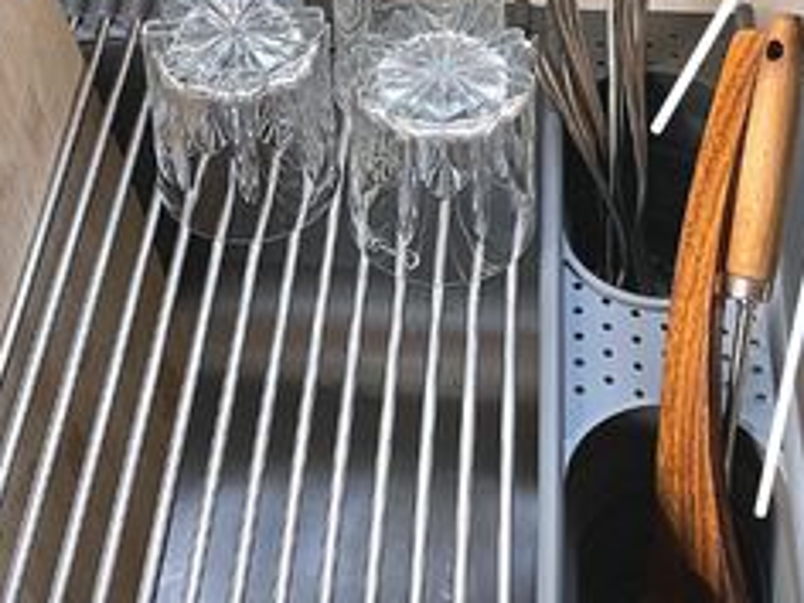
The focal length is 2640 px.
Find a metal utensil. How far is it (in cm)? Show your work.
Position in the image: (761, 202)
Endpoints: (727, 471), (788, 15)
Size in pixels = sqrt((788 - 727)^2 + (471 - 15)^2) = 460 px
Real size ≈ 18.8 cm
Depth = focal length * real size / size in pixels = 2640 * 18.8 / 460 = 107.9 cm
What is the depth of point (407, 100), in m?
1.208
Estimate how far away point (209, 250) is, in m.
1.300
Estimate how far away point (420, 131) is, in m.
1.204
